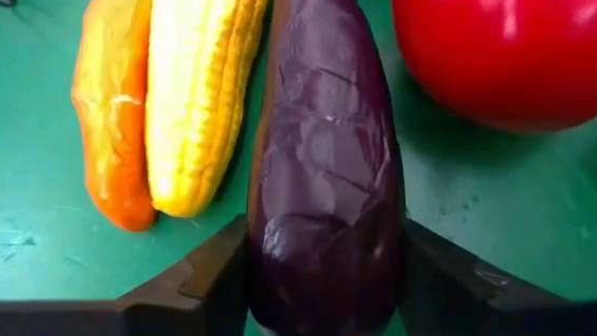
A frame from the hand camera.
(1) How long would a straight line from the red tomato located at column 509, row 37 to the orange carrot located at column 114, row 112 be?
Solution: 11.8 centimetres.
(2) Find the distance between the red tomato located at column 509, row 37 and the camera.
Solution: 7.1 centimetres.
(3) Tell me the depth offset from the orange carrot located at column 114, row 112 to the green desk located at column 31, row 219.
Solution: 2.8 centimetres.
(4) how much further back is the point at column 192, row 153 compared to the point at column 338, row 184
Solution: 2.9 centimetres.
(5) Tell me how far into the scene the point at column 410, row 234 sits, measured from the camera.
Solution: 9.0 centimetres.
